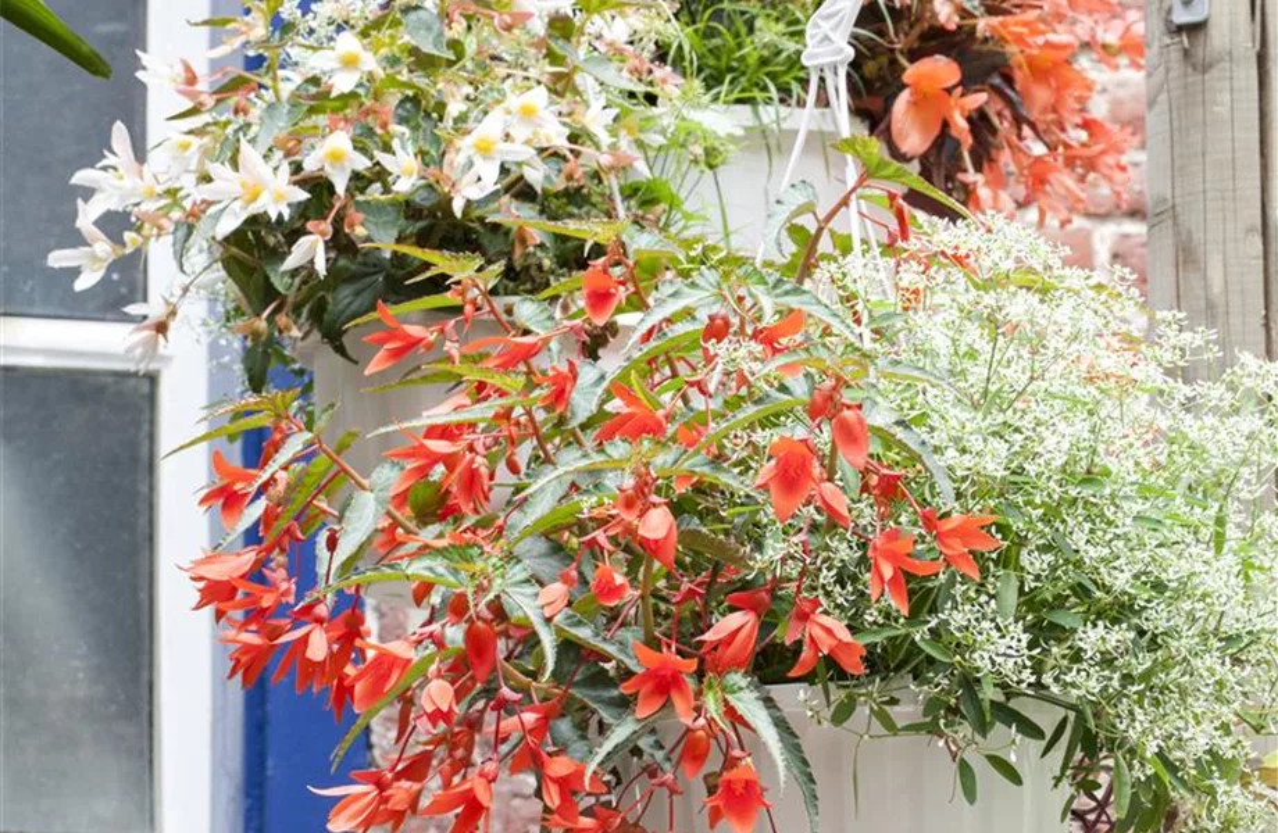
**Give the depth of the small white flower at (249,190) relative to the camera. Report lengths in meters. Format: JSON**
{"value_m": 1.60}

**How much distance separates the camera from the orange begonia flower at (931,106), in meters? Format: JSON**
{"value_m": 1.81}

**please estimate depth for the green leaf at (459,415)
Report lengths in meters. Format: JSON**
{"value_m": 1.39}

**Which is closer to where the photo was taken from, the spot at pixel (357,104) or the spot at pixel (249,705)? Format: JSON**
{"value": "spot at pixel (357,104)"}

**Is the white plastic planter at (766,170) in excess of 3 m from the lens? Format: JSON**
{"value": false}

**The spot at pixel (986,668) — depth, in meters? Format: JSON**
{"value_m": 1.36}

